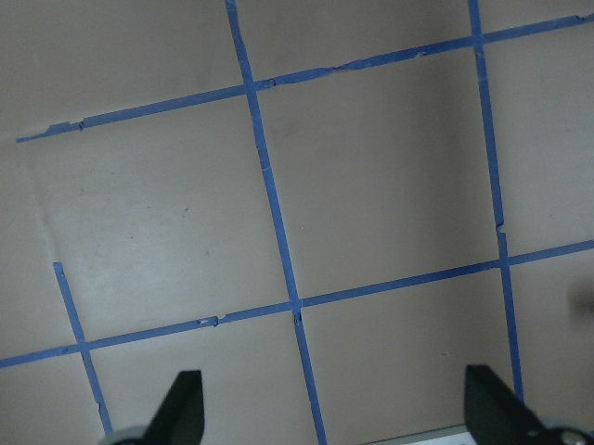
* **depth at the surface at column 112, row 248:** 474 mm
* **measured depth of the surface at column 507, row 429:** 114 mm
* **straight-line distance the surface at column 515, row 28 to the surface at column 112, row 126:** 429 mm
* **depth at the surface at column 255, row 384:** 507 mm
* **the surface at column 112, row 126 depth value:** 451 mm
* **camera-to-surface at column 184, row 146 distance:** 456 mm
